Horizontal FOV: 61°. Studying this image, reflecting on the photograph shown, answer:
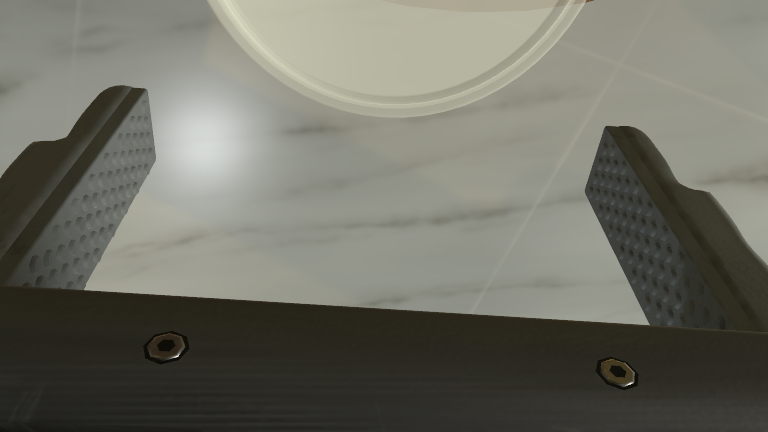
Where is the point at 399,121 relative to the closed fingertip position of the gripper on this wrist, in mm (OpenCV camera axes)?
(21, -99, 640)

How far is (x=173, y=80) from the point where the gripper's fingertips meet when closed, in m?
0.67

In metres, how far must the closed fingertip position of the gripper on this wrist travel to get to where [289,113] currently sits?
0.65

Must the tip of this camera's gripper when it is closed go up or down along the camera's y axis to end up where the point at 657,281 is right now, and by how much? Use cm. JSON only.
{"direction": "down", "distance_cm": 3.2}

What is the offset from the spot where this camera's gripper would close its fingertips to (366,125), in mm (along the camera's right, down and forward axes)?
(-20, -94, 643)

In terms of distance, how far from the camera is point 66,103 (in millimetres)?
785

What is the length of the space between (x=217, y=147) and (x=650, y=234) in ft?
2.44

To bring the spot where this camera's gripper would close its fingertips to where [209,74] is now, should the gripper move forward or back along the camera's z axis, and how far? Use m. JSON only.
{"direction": "forward", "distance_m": 0.603}

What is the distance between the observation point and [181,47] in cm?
74.6

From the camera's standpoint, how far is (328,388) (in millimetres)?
68

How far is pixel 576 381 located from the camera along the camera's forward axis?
7.2 cm

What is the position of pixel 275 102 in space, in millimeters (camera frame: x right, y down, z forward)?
(-132, -138, 787)

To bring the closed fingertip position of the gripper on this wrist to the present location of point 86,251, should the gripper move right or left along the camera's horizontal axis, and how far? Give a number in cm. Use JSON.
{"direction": "left", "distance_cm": 5.5}

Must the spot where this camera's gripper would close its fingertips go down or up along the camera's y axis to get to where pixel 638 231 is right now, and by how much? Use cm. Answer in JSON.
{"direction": "down", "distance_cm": 2.2}

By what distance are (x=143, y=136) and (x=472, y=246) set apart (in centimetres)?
78.8

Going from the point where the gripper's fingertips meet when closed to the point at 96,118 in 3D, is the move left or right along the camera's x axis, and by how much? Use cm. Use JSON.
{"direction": "left", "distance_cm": 6.0}

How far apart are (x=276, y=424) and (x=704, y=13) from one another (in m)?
0.80

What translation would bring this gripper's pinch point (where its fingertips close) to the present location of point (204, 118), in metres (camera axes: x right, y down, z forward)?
(-0.220, -0.102, 0.635)

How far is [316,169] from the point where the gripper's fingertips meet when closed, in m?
0.69

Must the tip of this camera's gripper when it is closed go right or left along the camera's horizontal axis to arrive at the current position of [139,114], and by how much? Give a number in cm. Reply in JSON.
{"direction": "left", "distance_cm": 5.5}
